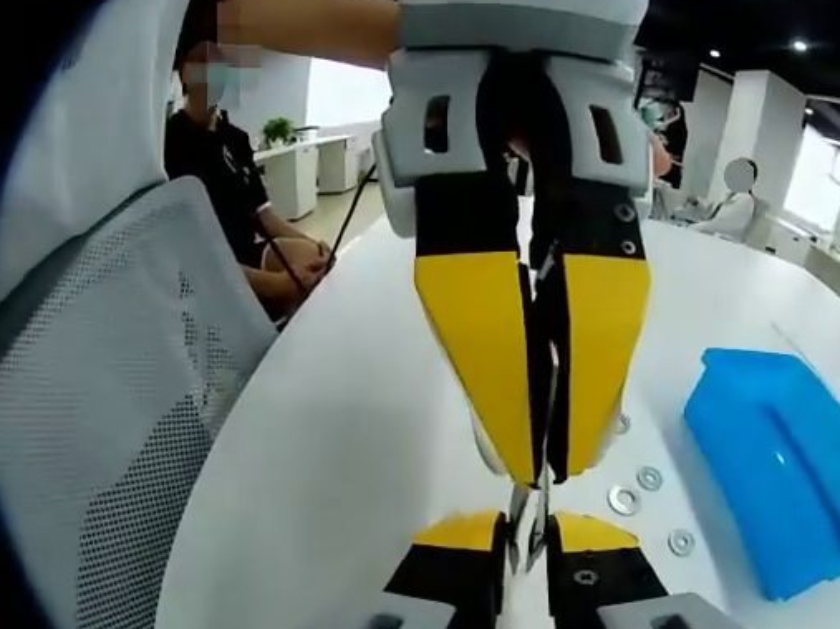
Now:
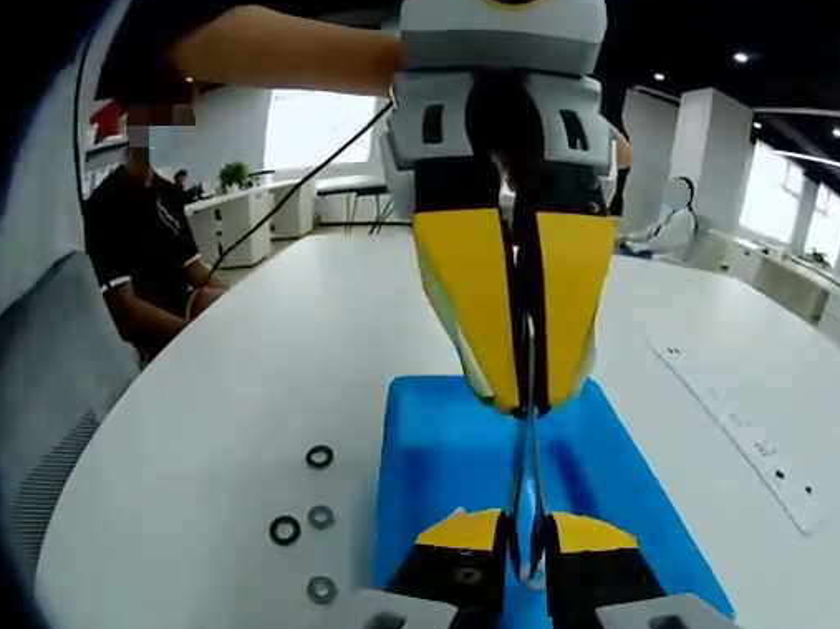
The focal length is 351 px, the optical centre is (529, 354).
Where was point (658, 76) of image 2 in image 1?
[714, 53]
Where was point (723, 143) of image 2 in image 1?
[775, 126]
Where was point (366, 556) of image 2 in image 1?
[699, 504]
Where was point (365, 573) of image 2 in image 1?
[705, 518]
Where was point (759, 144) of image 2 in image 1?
[808, 129]
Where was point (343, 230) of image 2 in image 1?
hidden
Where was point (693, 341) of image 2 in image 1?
[802, 329]
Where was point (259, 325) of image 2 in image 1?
hidden
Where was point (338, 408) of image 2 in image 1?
hidden
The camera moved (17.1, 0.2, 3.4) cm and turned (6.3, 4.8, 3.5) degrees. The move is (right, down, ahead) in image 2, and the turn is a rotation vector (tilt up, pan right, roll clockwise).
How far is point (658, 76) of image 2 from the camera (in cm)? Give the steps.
Match in image 1: (714, 53)
Lens distortion: too large to triangulate
Depth by eye ≈ 301.8 cm
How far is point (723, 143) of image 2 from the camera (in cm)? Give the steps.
Match in image 1: (775, 126)
Lens distortion: too large to triangulate
Depth by eye ≈ 306.7 cm
